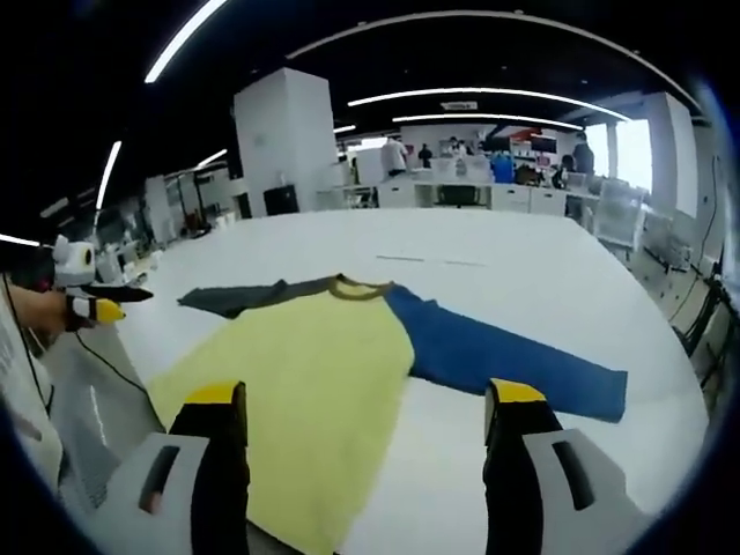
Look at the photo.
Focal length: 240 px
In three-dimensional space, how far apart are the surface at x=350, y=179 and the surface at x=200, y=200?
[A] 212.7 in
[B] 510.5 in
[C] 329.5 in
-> A
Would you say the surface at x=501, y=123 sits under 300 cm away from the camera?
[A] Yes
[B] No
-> B
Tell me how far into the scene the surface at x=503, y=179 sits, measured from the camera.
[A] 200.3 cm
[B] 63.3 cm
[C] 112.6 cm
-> A
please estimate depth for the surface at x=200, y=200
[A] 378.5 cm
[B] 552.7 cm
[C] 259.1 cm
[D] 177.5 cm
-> B
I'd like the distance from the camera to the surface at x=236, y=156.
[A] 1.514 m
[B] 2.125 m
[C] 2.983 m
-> C
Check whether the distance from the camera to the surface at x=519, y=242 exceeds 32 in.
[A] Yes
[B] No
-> B
